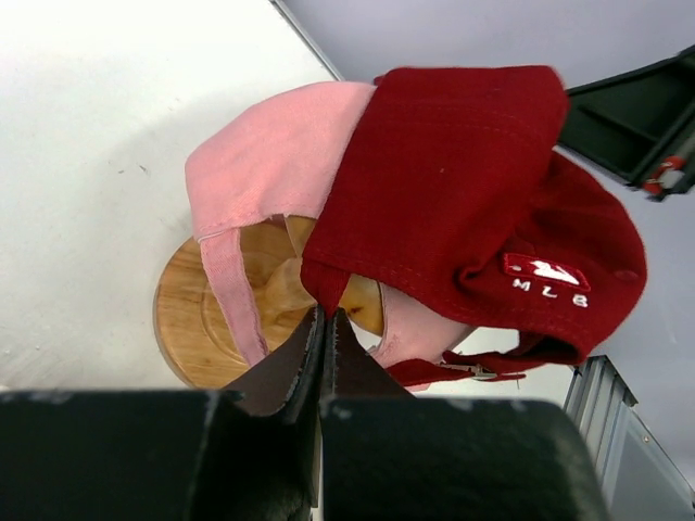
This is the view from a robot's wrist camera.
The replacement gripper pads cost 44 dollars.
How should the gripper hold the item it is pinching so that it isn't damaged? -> Pinch the fabric gently by its edge and lift it slowly so it doesn't stretch or snag.
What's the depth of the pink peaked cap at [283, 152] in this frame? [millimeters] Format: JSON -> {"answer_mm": 180}
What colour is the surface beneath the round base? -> The surface is white.
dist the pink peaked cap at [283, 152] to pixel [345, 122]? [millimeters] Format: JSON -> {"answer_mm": 29}
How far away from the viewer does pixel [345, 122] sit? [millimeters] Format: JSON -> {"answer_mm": 180}
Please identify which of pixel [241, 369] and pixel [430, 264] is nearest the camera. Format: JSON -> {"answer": "pixel [430, 264]"}
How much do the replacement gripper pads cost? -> 44 dollars
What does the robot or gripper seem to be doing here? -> It seems to be picking up a cap from a stand or placing one onto it.
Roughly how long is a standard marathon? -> A standard marathon is about 42.2 kilometres, or 26.2 miles, long.
